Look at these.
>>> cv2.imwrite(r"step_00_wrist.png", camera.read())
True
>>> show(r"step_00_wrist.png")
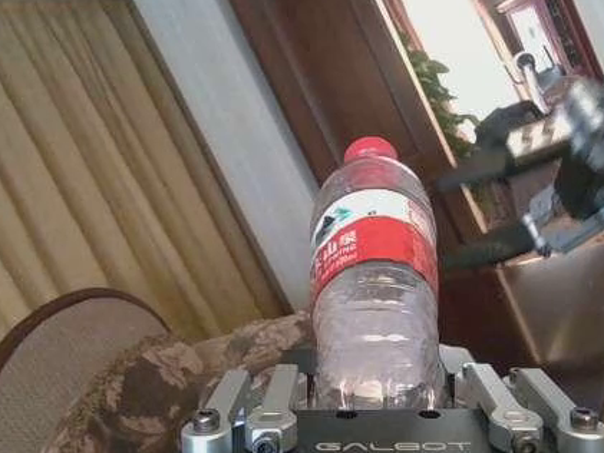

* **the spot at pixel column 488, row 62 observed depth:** 2.80 m
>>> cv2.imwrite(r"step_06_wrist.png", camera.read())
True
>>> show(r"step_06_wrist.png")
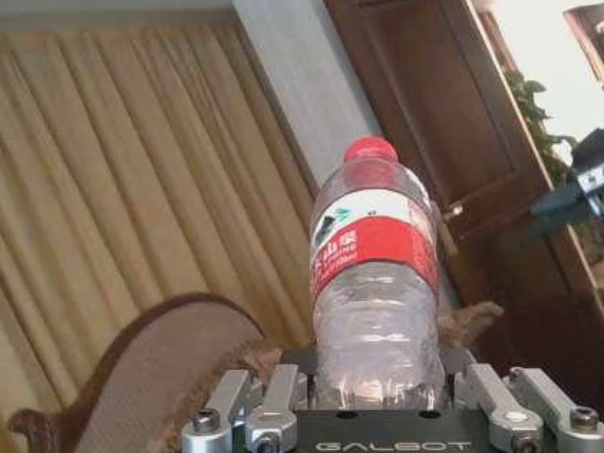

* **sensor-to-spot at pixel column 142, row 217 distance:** 2.57 m
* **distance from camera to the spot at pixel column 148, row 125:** 2.72 m
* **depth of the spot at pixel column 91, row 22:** 2.60 m
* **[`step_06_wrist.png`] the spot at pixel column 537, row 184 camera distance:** 2.73 m
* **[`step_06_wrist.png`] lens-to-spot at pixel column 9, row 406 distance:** 1.99 m
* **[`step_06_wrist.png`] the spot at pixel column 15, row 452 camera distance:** 1.96 m
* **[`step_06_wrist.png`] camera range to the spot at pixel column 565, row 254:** 2.69 m
